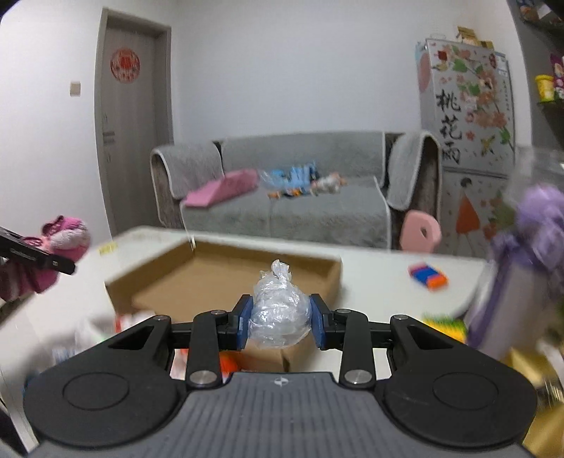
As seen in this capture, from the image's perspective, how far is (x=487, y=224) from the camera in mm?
1099

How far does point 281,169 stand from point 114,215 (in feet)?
4.219

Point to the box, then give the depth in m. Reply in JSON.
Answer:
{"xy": [226, 278], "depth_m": 0.467}

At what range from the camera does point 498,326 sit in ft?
0.605

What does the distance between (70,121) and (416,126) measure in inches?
89.30

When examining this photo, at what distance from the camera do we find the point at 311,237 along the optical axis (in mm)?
1249

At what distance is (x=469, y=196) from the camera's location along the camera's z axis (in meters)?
1.094

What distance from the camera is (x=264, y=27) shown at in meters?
1.534

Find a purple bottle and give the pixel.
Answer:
(521,282)

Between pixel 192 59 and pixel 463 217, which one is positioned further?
pixel 192 59

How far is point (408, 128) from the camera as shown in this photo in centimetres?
150.9

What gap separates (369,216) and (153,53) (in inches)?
90.98

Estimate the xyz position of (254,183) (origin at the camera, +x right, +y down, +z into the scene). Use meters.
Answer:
(-0.151, -0.340, 1.539)

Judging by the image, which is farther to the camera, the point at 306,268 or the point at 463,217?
the point at 463,217

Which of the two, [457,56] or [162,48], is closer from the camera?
[457,56]

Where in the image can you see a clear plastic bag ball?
[280, 315]

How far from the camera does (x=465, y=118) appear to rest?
0.966 m

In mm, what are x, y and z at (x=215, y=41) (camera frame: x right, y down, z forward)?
(-538, -1663, 1683)

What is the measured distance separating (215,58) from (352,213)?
5.697ft

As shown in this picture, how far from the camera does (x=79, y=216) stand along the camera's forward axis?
4.402 feet
